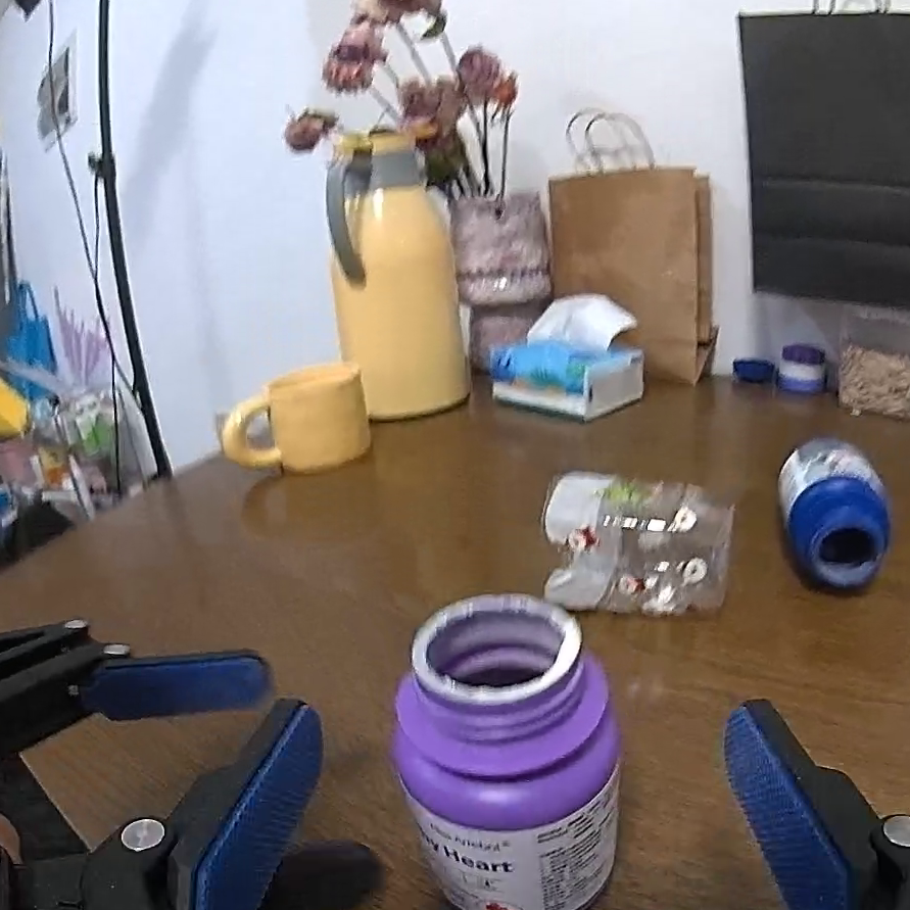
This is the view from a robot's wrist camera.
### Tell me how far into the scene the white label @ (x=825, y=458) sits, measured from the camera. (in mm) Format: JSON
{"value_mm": 336}

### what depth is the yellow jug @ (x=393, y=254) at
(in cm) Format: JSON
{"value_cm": 57.6}

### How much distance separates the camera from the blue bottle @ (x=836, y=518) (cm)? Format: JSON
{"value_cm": 30.0}

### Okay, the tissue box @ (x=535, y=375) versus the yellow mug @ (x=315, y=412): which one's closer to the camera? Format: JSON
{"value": "yellow mug"}

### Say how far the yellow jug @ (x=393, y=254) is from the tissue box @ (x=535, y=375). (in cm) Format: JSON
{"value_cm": 19.1}

